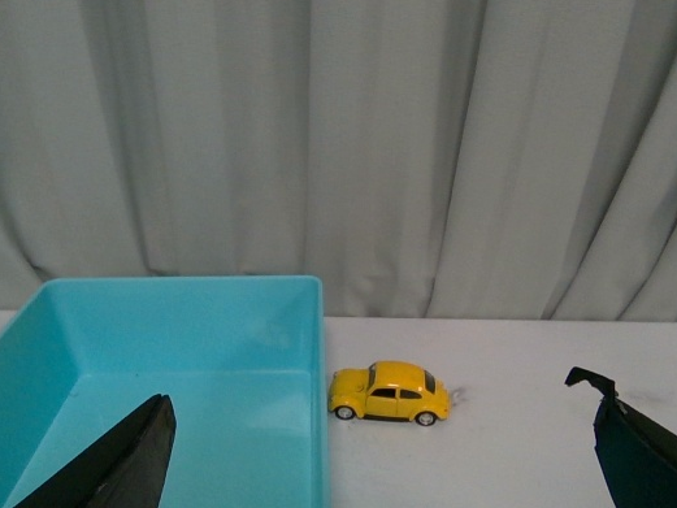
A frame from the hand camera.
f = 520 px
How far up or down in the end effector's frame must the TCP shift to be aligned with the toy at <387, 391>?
Shift 8.7 inches down.

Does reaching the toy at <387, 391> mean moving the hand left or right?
Looks like right.

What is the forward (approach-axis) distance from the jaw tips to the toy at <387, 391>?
10.0 inches in the pointing direction.

